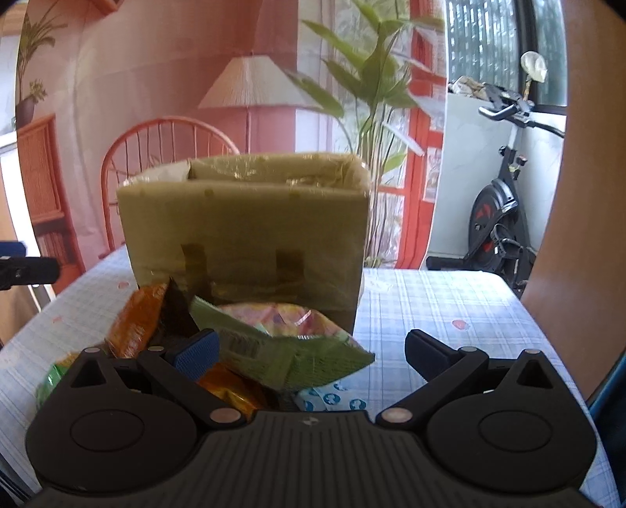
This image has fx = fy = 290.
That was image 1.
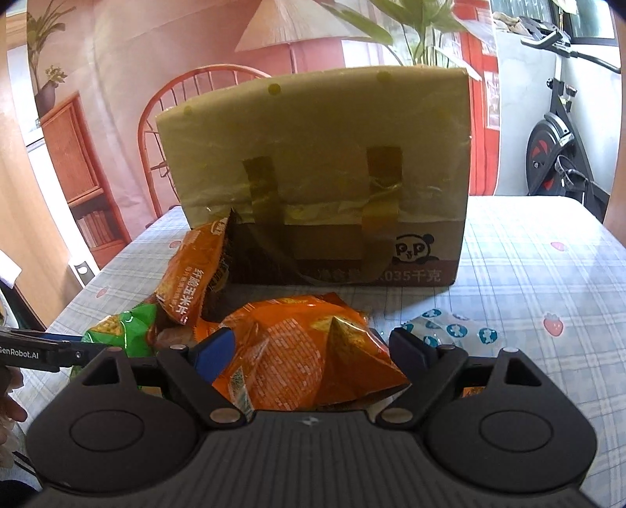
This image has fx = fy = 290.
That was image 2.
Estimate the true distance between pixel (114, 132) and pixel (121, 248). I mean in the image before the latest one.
~29.8 centimeters
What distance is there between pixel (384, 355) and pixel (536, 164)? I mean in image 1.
~133.3 centimeters
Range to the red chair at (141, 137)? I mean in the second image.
~57.1 centimeters
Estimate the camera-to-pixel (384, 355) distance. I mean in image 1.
~36.1 centimeters
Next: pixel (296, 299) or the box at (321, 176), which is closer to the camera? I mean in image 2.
pixel (296, 299)
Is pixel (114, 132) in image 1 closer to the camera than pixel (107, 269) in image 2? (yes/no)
no
